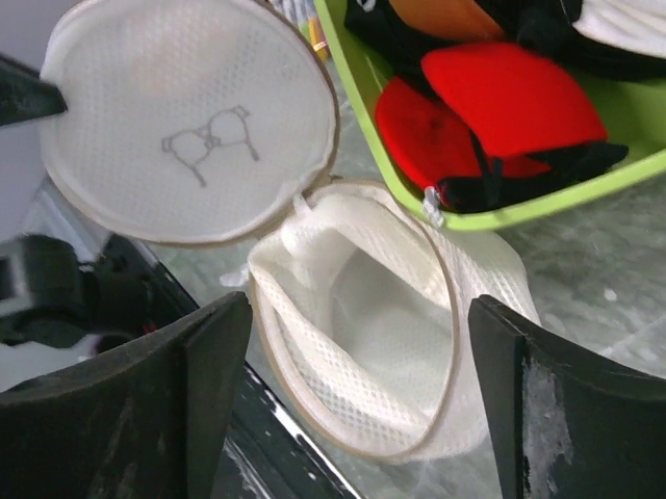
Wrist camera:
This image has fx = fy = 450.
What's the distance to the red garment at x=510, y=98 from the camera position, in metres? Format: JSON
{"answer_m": 0.213}
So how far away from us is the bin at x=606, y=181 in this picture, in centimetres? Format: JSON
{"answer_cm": 20.7}
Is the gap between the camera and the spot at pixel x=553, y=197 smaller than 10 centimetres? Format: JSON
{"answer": false}
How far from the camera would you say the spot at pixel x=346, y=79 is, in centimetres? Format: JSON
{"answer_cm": 30.0}
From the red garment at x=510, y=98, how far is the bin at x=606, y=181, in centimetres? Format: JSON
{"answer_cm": 6.2}
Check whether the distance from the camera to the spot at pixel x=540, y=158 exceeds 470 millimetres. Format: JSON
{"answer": false}
